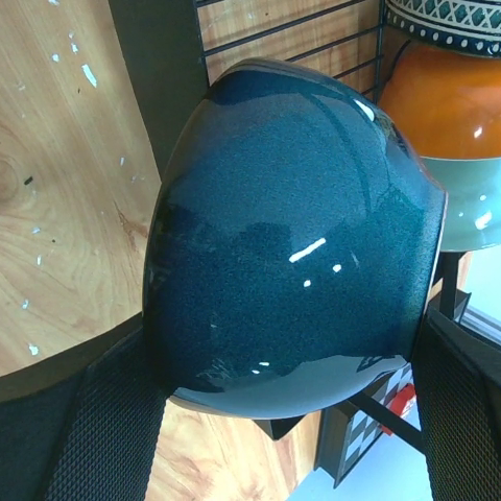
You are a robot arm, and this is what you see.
the orange-patterned bowl near (x=476, y=109) lateral displacement from the fingertips = Right by 9 cm
remaining stroke from the jaw tips to the orange-patterned bowl near (x=476, y=109) = 13 cm
fingertip distance (the dark blue bowl near (x=294, y=235)) = 5 cm
